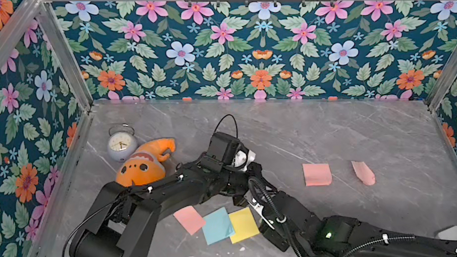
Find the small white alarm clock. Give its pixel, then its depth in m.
(123, 144), 1.065 m
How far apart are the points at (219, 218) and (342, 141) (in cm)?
45.8
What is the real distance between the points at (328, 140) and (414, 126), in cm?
29.1
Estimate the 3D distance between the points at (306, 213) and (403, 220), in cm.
46.1
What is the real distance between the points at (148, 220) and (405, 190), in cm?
78.3
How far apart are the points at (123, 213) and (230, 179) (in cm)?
29.3
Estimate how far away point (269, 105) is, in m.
1.225
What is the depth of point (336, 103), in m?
1.242
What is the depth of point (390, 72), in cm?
117.3
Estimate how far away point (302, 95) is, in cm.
125.2
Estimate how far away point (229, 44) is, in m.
1.098
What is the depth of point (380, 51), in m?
1.116
